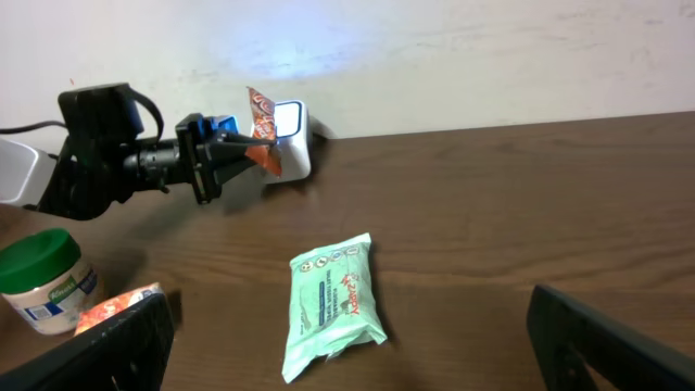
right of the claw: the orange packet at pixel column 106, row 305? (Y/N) N.
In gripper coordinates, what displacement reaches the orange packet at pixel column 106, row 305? It's 21.8 cm left, 15.4 cm down and 17.4 cm forward.
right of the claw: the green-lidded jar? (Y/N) N.
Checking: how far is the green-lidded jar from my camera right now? It's about 31.4 cm away.
